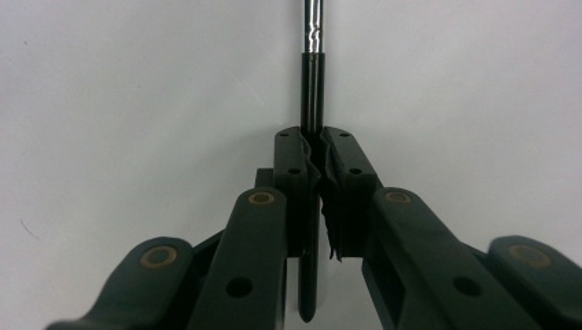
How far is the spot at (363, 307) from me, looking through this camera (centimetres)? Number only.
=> 13.0
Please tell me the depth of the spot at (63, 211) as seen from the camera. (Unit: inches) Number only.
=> 4.4
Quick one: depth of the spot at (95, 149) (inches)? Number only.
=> 4.2
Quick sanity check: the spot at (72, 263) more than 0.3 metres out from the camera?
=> No.
